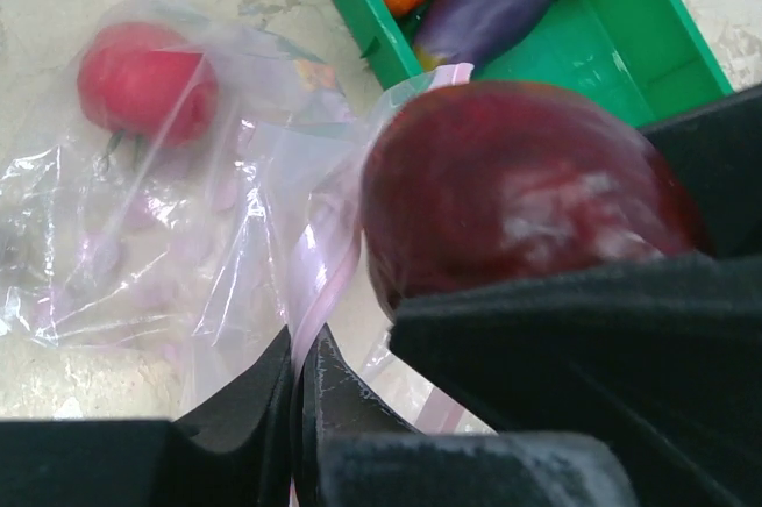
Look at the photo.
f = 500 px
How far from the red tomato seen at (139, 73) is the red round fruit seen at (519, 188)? 24.3 cm
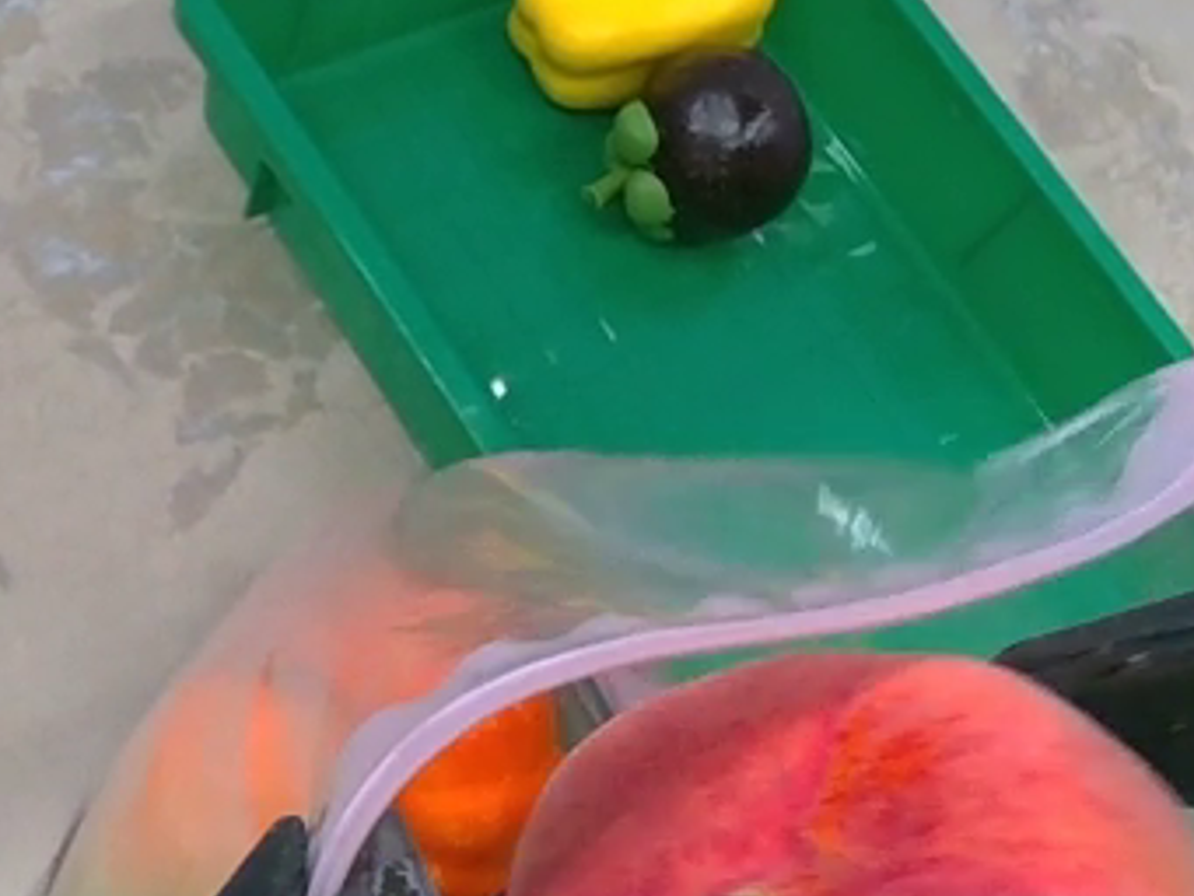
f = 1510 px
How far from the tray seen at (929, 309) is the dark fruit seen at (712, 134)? 12.1 cm
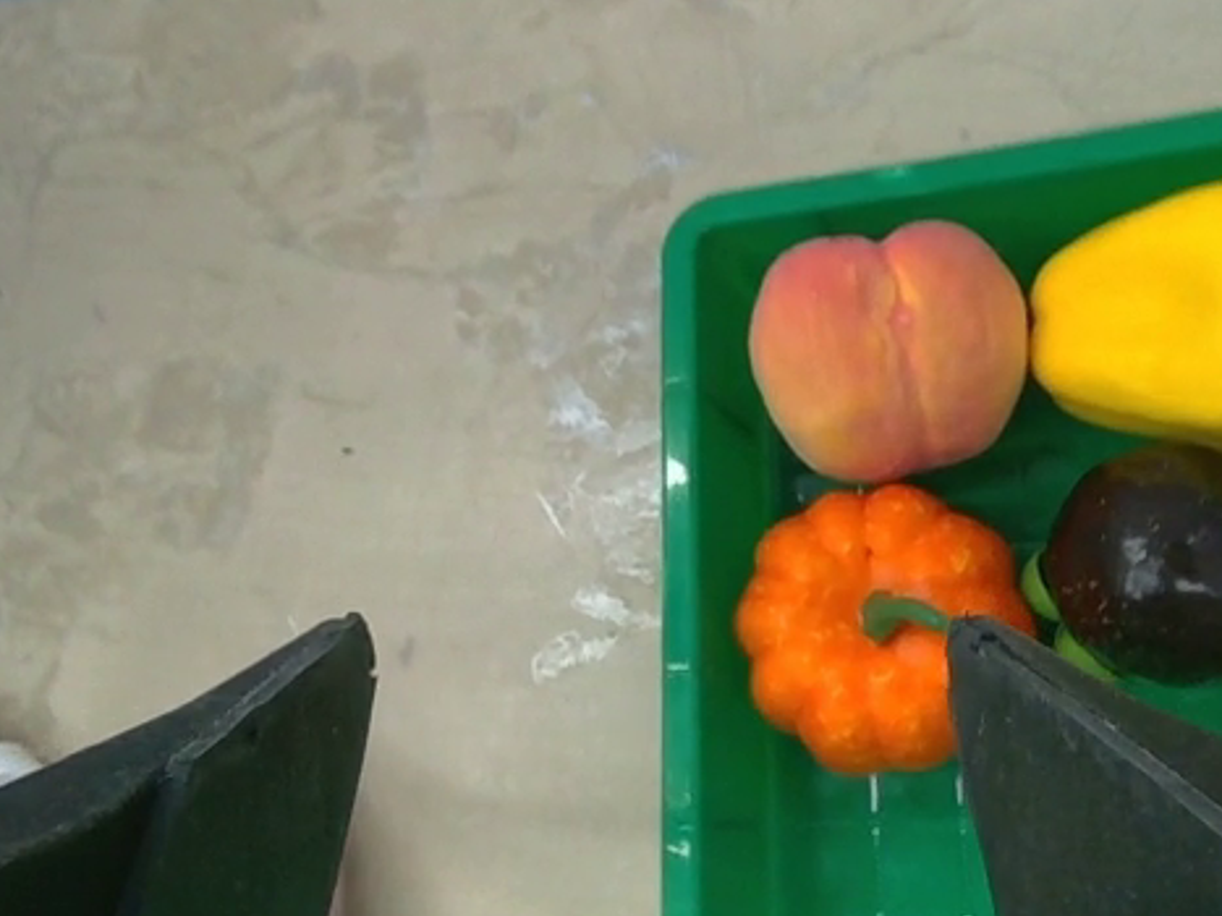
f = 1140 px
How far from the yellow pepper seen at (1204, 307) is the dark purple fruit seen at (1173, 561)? 6.6 cm
